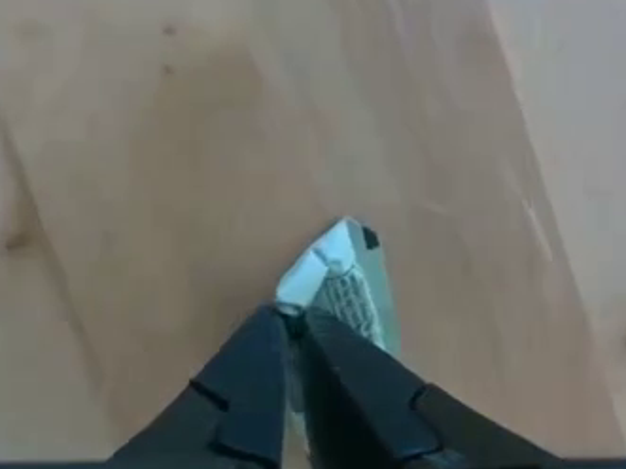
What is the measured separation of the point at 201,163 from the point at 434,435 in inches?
2.43

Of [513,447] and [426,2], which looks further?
[426,2]

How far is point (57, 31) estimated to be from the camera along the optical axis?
0.322ft

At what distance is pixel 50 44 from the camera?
9.8cm

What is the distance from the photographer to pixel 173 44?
103 millimetres

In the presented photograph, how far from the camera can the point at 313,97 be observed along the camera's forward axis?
0.357 ft

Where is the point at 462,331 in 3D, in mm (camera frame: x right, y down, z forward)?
(28, 18, 119)

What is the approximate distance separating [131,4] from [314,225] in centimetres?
4.9

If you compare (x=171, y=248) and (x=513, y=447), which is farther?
(x=171, y=248)

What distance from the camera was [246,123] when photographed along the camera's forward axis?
10.7 centimetres

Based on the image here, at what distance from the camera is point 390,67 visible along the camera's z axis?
0.111 meters

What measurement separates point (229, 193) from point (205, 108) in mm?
15

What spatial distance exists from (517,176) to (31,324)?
0.091 metres

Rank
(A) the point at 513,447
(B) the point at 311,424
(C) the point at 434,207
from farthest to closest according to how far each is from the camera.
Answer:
(C) the point at 434,207
(B) the point at 311,424
(A) the point at 513,447

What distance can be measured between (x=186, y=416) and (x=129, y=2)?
0.070m

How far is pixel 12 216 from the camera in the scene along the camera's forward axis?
99 millimetres

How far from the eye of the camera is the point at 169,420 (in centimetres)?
6.5

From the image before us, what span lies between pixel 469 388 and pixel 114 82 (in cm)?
8.6

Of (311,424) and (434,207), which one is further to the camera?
(434,207)

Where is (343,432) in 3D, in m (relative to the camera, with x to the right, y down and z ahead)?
(0.004, 0.024, 0.077)

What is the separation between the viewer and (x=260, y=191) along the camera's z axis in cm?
10.8

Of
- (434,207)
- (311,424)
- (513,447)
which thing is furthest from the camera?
(434,207)

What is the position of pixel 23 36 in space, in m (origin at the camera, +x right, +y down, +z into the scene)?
(-0.048, -0.033, 0.097)
